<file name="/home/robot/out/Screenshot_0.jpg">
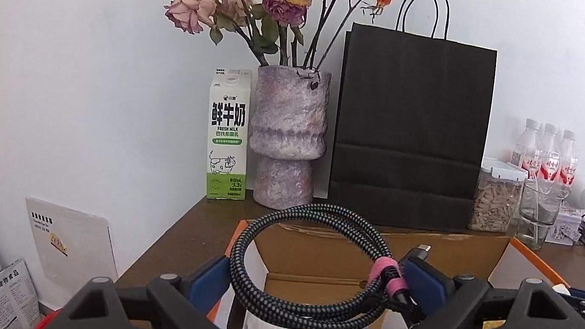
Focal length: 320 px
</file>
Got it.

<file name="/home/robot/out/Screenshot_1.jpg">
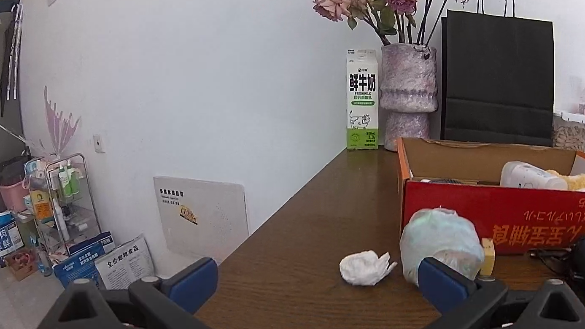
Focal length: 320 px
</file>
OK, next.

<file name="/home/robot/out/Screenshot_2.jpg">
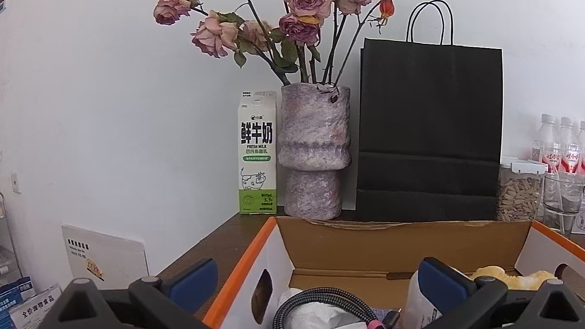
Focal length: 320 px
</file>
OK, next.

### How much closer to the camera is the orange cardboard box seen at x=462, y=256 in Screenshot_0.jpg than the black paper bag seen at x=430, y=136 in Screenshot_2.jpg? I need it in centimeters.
16.2 cm

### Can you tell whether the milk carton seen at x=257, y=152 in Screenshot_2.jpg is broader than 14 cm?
no

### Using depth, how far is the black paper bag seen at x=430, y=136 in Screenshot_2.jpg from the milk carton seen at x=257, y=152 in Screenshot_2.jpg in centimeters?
about 31.1 cm

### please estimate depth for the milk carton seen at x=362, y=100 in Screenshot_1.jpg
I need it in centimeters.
about 69.1 cm

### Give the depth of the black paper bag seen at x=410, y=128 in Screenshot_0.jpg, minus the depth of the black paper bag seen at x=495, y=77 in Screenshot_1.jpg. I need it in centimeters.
-7.7 cm

